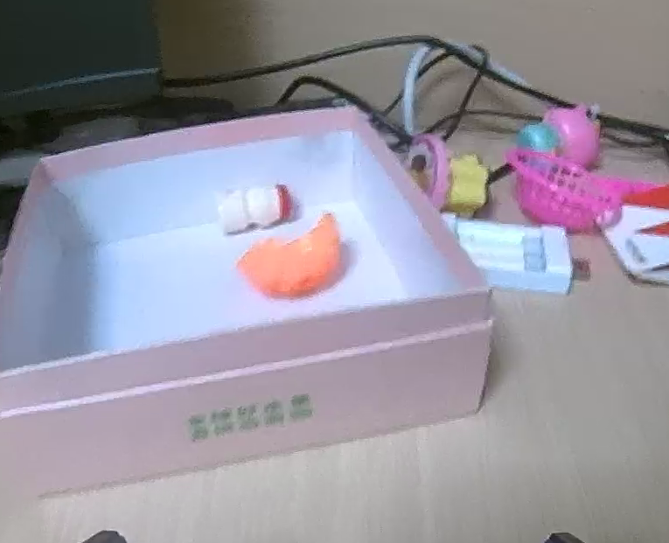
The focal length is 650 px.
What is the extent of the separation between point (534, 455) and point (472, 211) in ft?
0.594

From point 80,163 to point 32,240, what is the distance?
0.077 metres

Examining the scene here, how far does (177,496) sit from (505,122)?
0.402m

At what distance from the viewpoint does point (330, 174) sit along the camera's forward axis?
0.409 m

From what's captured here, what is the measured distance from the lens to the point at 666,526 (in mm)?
227

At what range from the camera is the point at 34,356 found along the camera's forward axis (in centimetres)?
27.9

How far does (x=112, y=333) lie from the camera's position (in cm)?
33.0

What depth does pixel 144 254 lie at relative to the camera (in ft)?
1.273

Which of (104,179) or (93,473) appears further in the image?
(104,179)

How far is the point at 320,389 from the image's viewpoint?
0.247 metres

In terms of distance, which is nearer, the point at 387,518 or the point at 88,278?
the point at 387,518

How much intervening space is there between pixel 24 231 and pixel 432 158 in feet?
0.754

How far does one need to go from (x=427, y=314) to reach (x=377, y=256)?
13.6 cm

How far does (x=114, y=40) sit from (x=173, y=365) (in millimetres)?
230

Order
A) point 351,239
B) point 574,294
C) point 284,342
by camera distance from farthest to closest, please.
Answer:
point 351,239
point 574,294
point 284,342

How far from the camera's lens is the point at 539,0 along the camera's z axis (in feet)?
1.526

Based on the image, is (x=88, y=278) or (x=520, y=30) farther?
(x=520, y=30)

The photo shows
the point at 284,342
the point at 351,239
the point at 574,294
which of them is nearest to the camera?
the point at 284,342

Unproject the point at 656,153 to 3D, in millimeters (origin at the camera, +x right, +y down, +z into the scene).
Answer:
(270, -109, 506)

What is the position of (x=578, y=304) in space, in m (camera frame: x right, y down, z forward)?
(0.133, 0.015, 0.344)

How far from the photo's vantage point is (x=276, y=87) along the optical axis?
50.0cm

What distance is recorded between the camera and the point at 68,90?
375 mm

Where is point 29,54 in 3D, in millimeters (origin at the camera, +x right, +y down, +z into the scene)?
(-185, -141, 362)
